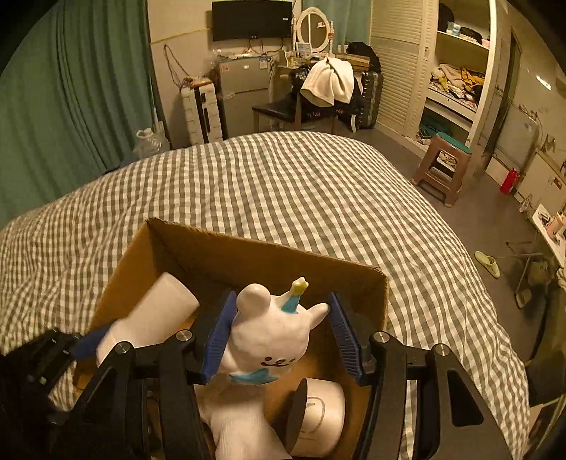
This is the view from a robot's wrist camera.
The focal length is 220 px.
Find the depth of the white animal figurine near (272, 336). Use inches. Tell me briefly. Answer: The camera is 3.8 in from the white animal figurine near (272, 336).
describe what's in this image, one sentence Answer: A black gripper with blue-grey fingers reaches around a white animal figurine in an open cardboard box on a checkered bedspread, with a cluttered room behind.
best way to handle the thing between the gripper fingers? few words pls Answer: Grip gently, lift straight up
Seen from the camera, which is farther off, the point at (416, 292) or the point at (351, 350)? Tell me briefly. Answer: The point at (416, 292) is more distant.
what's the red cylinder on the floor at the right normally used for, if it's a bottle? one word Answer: Drinking
